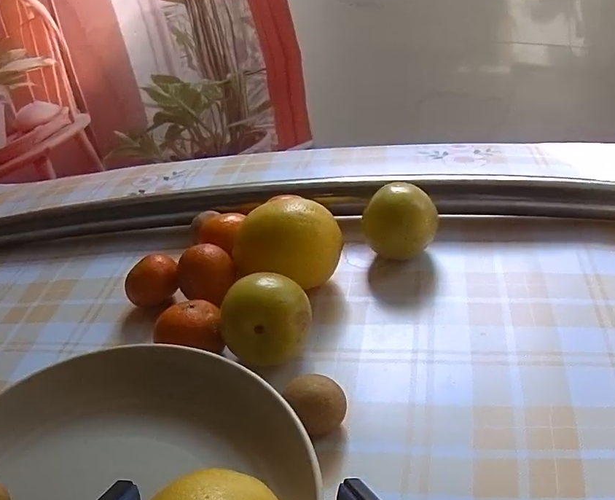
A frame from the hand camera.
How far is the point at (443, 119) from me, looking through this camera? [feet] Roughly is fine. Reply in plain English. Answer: I'd estimate 5 ft.
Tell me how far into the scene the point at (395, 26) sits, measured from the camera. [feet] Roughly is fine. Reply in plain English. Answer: I'd estimate 4 ft.
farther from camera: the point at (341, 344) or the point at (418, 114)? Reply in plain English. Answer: The point at (418, 114) sits farther back.
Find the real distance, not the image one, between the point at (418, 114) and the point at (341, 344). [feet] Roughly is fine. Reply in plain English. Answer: 4 ft or so.
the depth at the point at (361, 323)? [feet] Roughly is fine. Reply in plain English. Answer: 1 ft or so.
